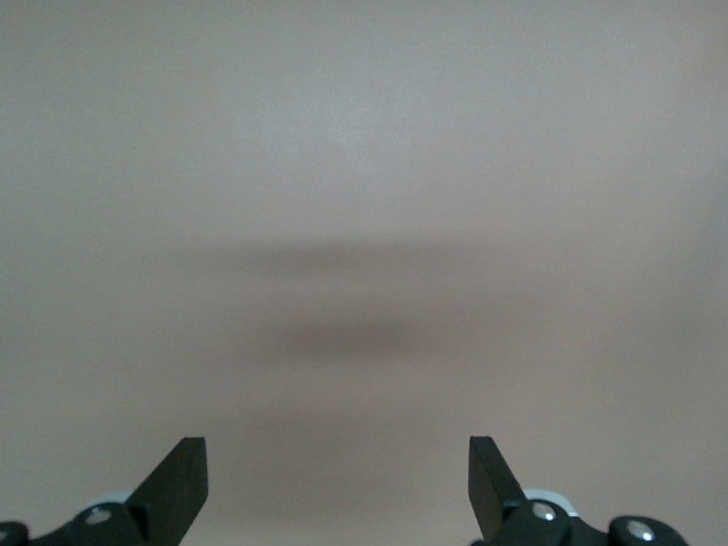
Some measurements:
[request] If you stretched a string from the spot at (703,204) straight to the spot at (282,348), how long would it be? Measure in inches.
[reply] Roughly 18.4 inches.
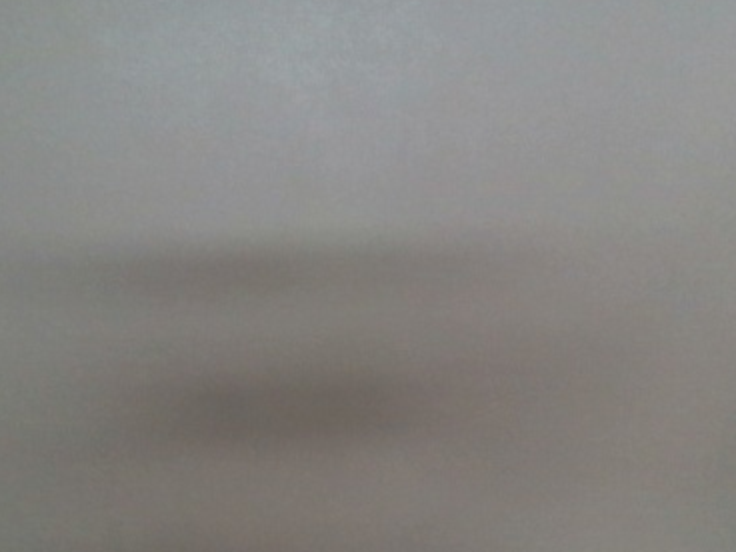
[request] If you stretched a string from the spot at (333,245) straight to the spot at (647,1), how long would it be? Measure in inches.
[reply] Roughly 8.6 inches.
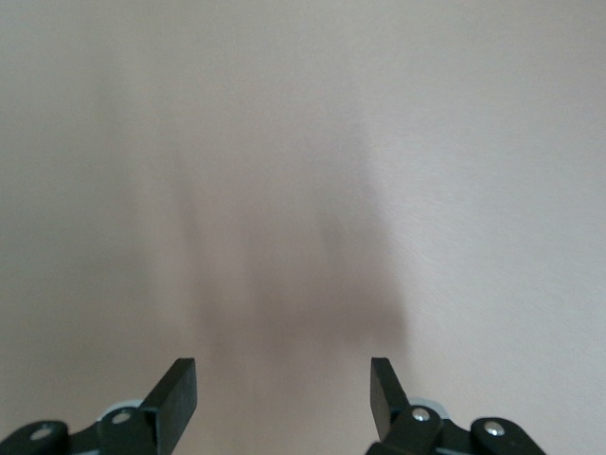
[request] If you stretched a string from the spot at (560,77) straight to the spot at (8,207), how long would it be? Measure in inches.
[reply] Roughly 12.7 inches.
